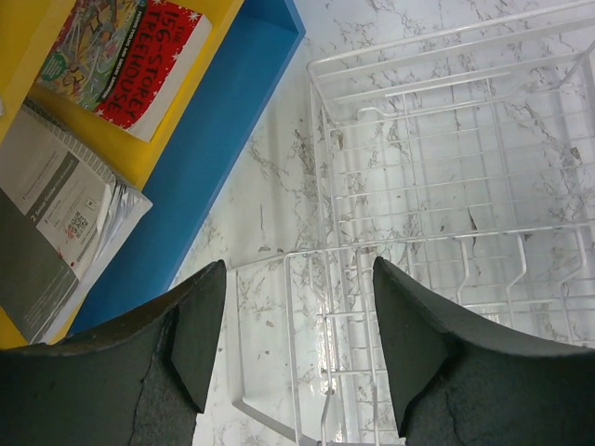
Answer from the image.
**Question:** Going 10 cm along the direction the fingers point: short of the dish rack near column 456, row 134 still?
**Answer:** yes

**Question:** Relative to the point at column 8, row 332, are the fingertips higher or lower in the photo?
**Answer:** higher

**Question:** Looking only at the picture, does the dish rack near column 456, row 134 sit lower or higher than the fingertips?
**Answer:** higher

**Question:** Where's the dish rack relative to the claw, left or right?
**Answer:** right

